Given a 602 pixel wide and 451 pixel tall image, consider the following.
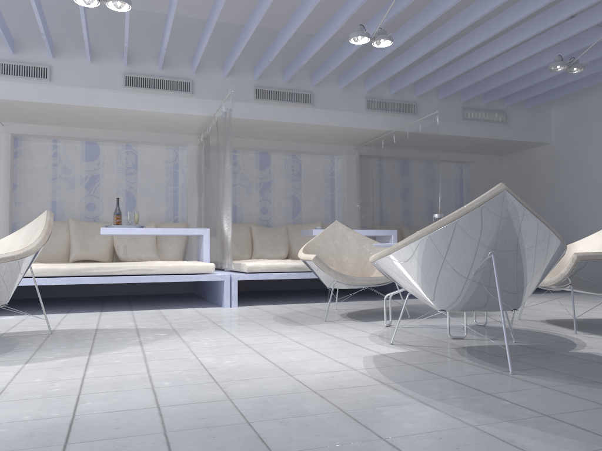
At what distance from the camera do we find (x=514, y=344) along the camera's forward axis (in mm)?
2690

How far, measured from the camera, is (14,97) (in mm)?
5091

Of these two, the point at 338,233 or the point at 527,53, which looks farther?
the point at 527,53

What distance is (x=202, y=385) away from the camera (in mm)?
1898

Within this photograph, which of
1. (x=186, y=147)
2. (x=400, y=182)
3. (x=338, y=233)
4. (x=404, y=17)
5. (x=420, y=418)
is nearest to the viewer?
(x=420, y=418)

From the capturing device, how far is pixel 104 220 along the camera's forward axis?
643 cm

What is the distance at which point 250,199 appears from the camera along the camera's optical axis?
706cm

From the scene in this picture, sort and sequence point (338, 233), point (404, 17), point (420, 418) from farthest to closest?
1. point (404, 17)
2. point (338, 233)
3. point (420, 418)

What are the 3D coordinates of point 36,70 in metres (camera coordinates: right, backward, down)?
(-2.62, -5.15, -1.53)

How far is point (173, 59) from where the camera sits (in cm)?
562

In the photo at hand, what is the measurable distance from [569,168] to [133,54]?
5703 mm

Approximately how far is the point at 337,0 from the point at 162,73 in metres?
1.99

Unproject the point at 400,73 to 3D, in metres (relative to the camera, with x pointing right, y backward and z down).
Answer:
(1.25, -6.56, -1.91)

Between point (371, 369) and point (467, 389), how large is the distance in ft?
1.44

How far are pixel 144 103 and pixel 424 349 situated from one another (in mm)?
4162

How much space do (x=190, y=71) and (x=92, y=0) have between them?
204 centimetres

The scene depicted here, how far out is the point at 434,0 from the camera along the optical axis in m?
4.38

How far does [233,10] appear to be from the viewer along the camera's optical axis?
5.56 meters

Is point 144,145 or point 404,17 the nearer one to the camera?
point 404,17

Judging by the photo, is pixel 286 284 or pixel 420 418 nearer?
pixel 420 418

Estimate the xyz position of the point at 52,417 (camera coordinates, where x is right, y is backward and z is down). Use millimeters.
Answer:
(-733, -1539, 567)

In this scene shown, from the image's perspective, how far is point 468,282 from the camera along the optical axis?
228 centimetres

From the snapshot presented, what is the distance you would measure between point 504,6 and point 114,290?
17.8ft
